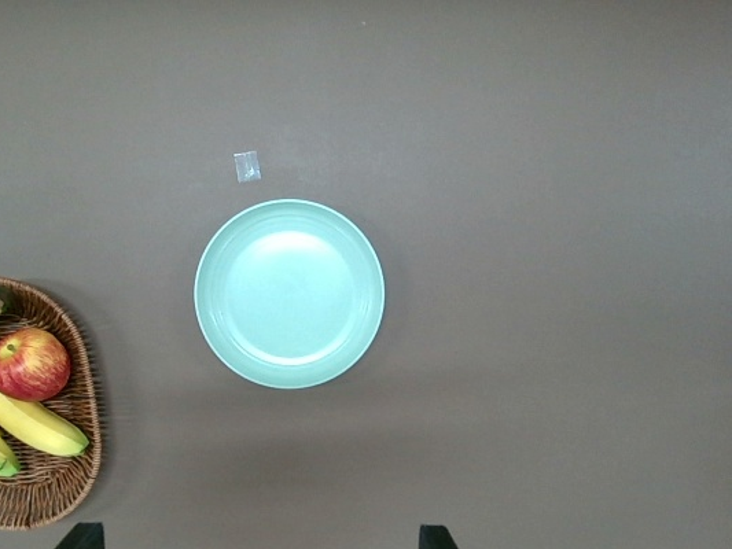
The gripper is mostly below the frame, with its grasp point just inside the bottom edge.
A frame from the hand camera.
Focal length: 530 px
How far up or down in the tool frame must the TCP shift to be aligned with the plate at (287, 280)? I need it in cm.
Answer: The up/down move of the end effector in its own frame that lines it up with the plate at (287, 280) is 8.5cm up.
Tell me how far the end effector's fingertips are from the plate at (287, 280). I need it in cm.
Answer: Right now, the plate at (287, 280) is 42.4cm from the gripper tips.
